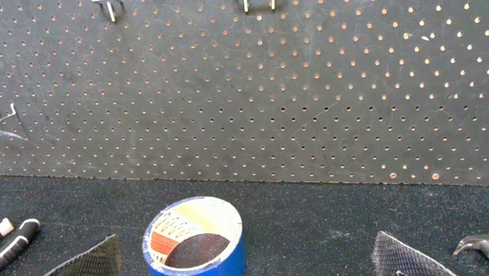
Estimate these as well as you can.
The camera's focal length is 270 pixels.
To find the hook located at column 13, row 112 in a copy of this photo rotated 180 degrees, should you look on the left or right?

right

Suppose a robot must pull the perforated pegboard located at column 321, row 90, not push it, so it ends up further off-centre in the image. Which side of the perforated pegboard located at column 321, row 90 should the gripper hold, left or right?

right

